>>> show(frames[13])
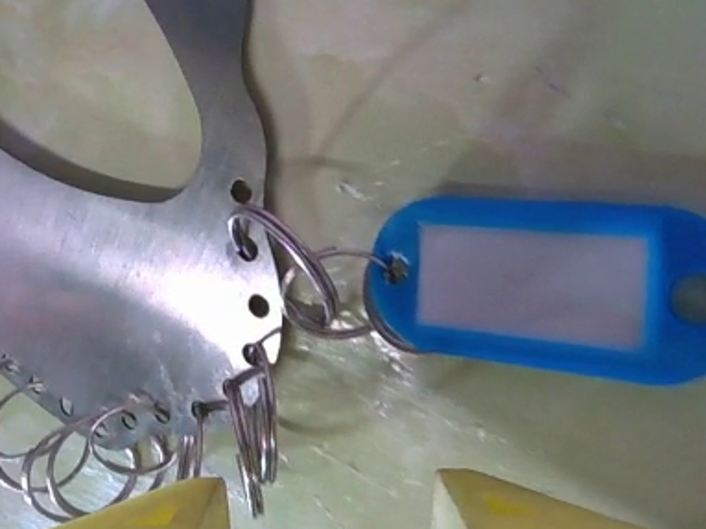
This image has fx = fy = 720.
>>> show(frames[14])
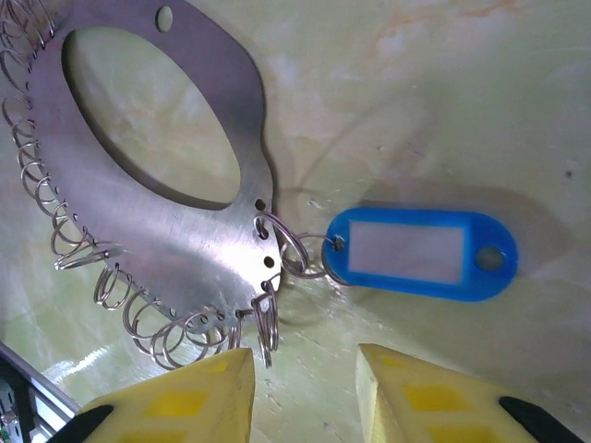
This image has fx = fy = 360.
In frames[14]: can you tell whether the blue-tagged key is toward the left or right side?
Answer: right
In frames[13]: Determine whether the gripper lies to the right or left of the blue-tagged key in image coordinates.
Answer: left
